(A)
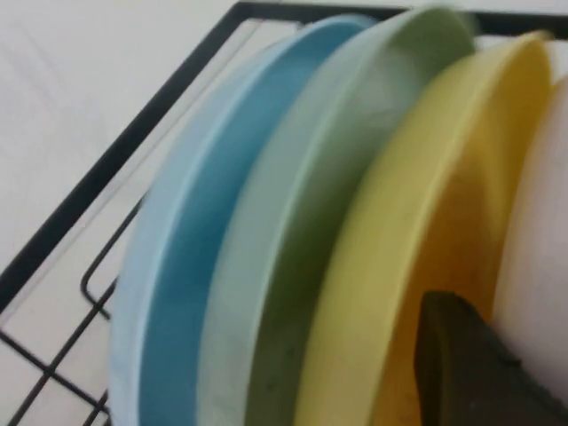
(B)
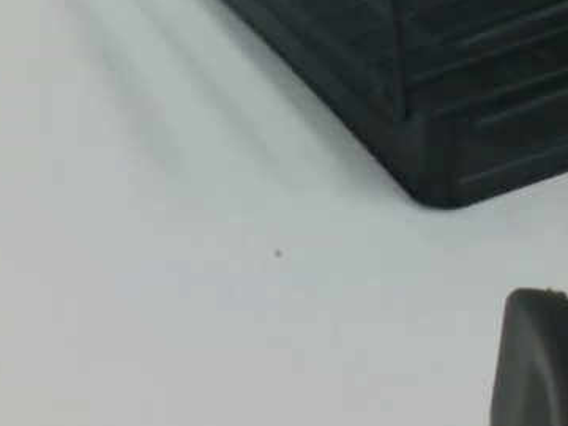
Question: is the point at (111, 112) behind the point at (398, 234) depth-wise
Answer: Yes.

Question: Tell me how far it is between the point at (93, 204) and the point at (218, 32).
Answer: 17.8cm.

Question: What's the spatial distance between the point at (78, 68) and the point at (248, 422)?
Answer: 31.4cm.

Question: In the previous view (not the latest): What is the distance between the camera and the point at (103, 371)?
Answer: 34.8cm.

